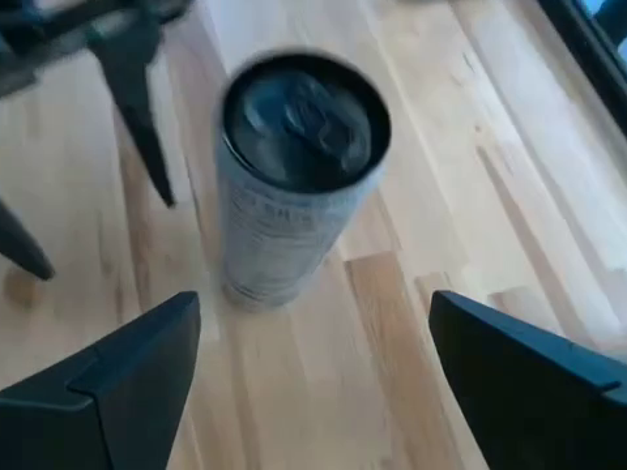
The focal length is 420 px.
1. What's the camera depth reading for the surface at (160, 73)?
Its depth is about 12.6 in.
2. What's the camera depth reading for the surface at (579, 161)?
Its depth is about 14.2 in.
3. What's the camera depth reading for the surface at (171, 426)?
Its depth is about 3.3 in.
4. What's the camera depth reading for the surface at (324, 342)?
Its depth is about 10.4 in.
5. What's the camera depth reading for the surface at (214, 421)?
Its depth is about 9.2 in.
